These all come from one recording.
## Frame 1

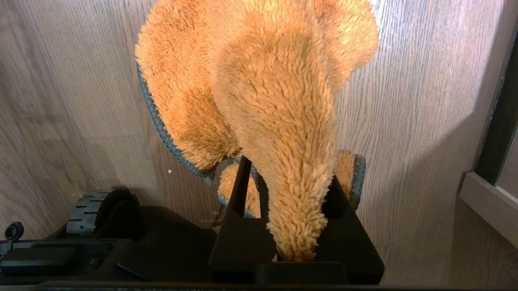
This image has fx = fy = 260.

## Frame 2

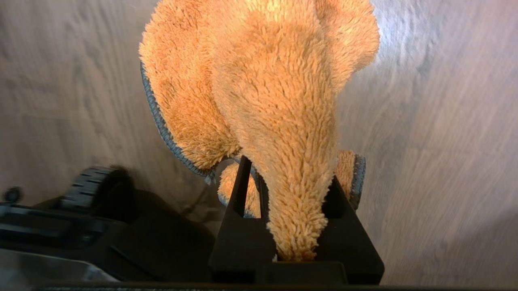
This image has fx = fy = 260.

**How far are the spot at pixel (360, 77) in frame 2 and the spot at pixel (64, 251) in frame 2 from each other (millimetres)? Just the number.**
498

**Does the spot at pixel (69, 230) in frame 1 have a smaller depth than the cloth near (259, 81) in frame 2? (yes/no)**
no

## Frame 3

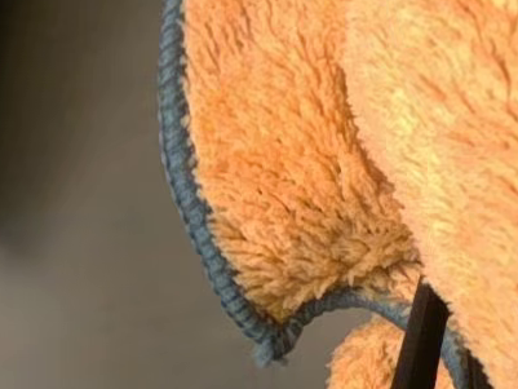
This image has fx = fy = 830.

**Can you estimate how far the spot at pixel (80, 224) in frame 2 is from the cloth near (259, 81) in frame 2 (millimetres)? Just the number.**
429

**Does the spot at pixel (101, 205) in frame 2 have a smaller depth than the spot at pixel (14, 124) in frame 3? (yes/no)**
no

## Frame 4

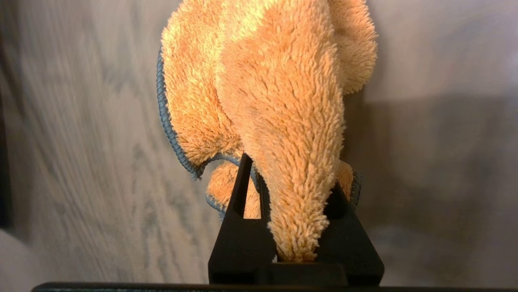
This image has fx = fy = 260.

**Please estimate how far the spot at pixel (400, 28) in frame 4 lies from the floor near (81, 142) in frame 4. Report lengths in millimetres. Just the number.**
263

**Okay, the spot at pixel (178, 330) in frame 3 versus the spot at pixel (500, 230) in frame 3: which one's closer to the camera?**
spot at pixel (500, 230) in frame 3

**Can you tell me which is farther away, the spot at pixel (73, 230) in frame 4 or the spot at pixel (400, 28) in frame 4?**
spot at pixel (73, 230) in frame 4

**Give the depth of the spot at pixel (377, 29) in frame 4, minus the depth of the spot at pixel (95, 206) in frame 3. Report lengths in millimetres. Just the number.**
-234

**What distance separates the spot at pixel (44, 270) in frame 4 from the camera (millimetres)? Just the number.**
420

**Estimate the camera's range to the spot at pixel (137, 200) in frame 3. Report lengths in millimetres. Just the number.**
322

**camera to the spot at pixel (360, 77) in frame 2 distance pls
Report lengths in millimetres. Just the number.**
417

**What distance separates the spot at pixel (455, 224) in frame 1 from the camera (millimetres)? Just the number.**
521

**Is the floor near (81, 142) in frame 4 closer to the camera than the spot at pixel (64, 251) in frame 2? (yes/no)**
yes

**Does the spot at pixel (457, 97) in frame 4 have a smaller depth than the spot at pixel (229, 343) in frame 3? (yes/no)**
yes

